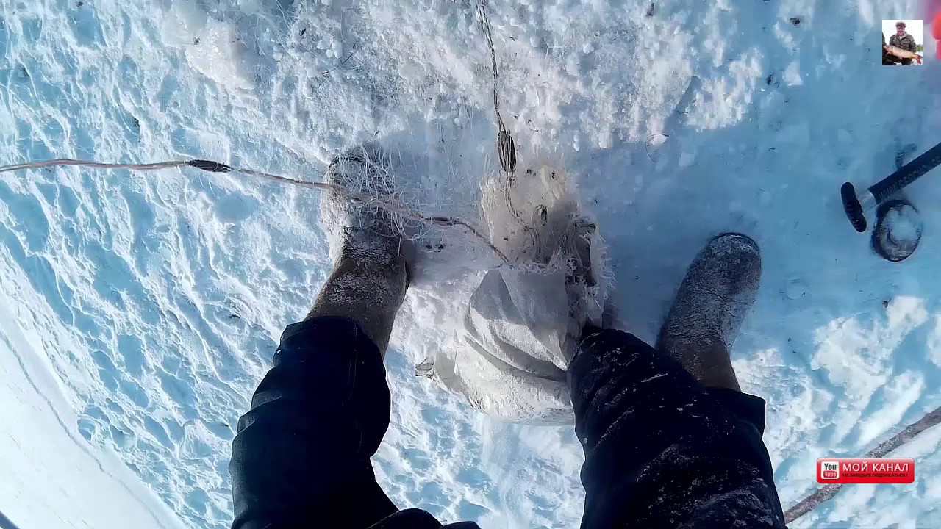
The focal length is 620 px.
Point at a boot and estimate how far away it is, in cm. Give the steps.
Pixel: (362, 246)
Edge pixels: (359, 146), (381, 351)
Size in pixels = √((381 - 359)² + (351 - 146)²) = 206 px
Real size ≈ 31.0 cm
Distance from the camera = focal length × real size / size in pixels = 620 × 31.0 / 206 = 93.3 cm
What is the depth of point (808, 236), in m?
0.91
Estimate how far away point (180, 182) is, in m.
1.05
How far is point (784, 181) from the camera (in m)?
0.89
